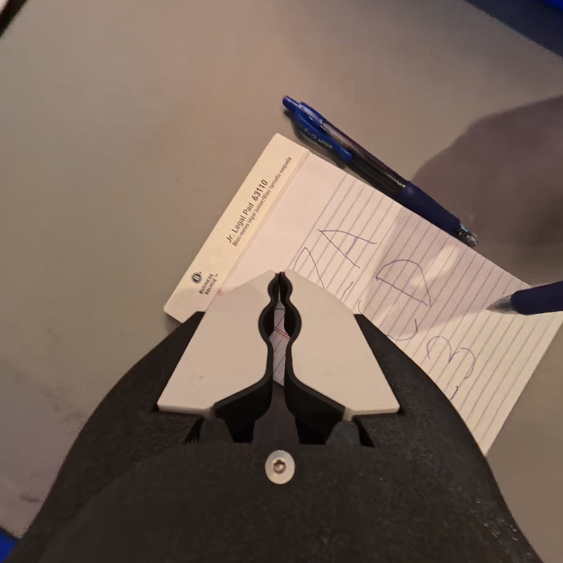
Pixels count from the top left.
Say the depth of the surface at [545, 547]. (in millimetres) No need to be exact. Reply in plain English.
Estimated at 142 mm.

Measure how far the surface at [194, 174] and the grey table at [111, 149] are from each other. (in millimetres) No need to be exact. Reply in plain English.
Best guess: 53 mm.

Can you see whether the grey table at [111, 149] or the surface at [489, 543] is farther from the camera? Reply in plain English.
The grey table at [111, 149].

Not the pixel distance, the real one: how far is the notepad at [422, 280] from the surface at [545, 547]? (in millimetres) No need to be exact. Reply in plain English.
About 168 mm, straight-line.

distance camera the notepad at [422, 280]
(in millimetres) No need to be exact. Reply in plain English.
That's 153 mm.

